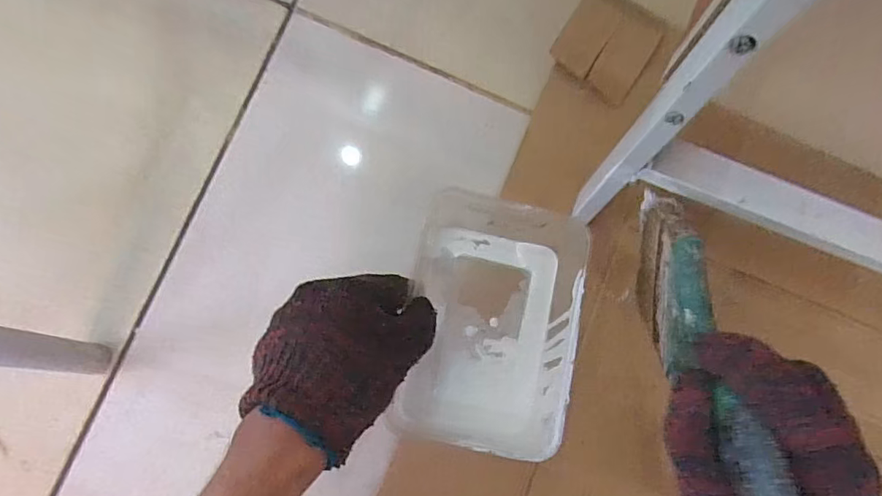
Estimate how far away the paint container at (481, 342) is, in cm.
37.4
